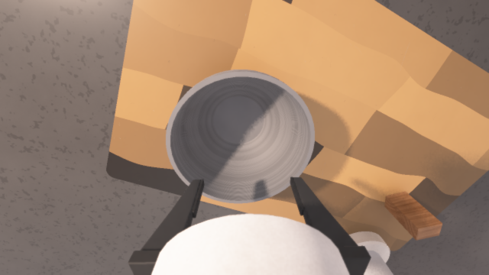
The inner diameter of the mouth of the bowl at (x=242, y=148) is 11.3cm.
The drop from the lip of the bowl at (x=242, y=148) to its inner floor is 5.9cm.
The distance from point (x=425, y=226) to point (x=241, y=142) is 24.1cm.
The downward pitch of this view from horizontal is 63 degrees.
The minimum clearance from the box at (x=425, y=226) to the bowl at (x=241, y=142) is 18.3cm.
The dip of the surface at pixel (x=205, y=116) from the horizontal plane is 40 degrees.
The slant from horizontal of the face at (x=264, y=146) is 44 degrees.
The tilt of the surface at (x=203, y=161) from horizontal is 64 degrees.
